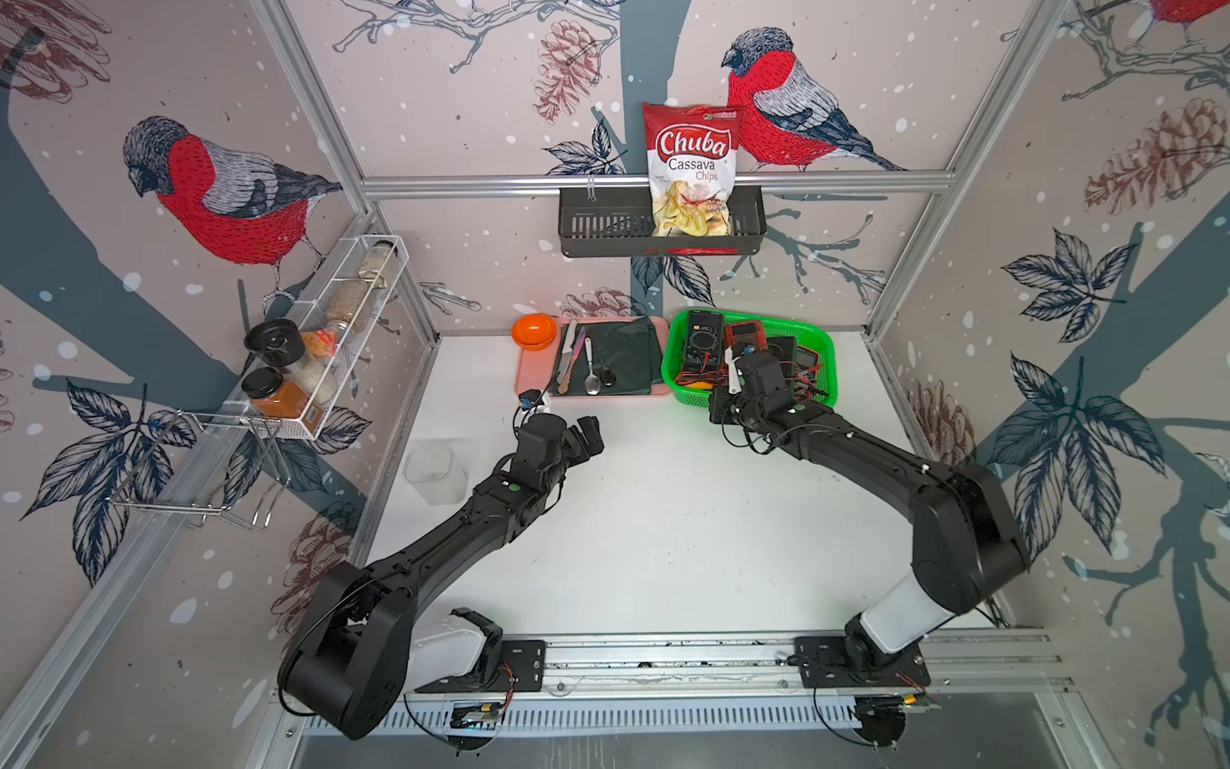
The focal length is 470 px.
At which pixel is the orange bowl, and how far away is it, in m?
(531, 332), 1.179 m
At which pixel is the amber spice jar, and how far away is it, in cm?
(270, 395), 60.4 cm
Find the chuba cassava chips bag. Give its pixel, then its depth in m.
(690, 152), 0.829 m
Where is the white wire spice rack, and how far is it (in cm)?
(294, 384), 63.5 cm
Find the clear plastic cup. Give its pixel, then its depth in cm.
(433, 468), 90.5 cm
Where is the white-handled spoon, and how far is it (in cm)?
(592, 382), 112.2 cm
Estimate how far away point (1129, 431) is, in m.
0.64
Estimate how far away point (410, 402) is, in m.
1.16
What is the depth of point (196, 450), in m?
0.59
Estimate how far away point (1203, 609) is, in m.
0.56
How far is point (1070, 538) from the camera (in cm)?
72.9
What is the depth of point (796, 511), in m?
0.92
